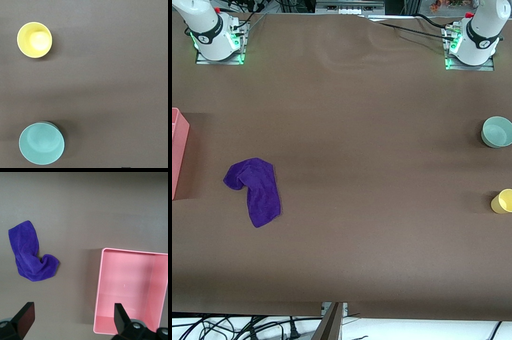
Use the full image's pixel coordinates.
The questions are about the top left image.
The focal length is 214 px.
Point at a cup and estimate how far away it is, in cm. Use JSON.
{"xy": [35, 39], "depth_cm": 54.7}
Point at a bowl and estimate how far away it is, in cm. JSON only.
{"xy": [42, 144], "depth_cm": 61.4}
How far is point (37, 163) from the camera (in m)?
0.586
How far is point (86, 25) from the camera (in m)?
0.539
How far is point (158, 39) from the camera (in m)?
0.546
